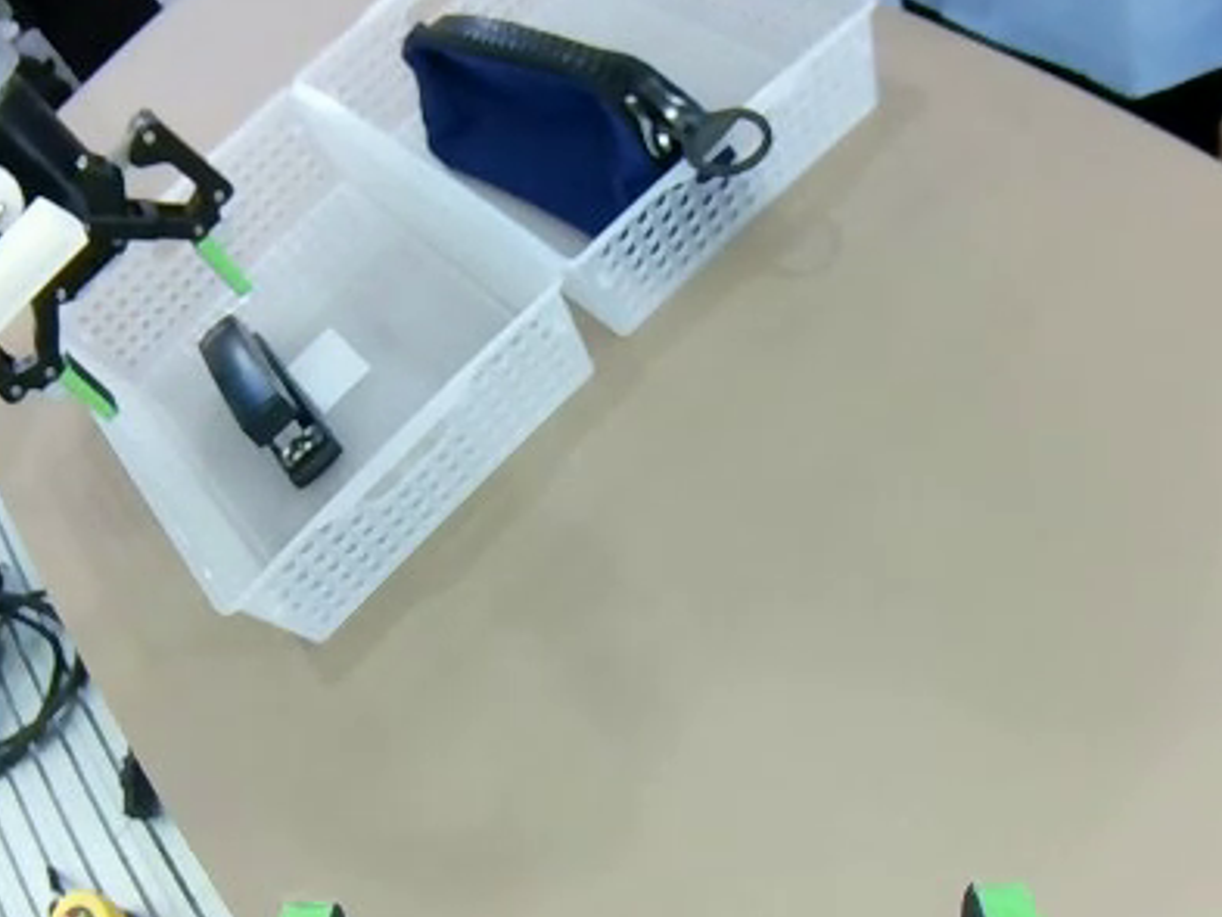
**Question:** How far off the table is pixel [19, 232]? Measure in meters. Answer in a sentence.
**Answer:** It's 0.239 m up.

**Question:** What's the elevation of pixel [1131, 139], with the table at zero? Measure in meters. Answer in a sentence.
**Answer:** It's 0.000 m up.

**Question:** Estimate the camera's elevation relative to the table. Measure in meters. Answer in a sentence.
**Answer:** It's 0.429 m up.

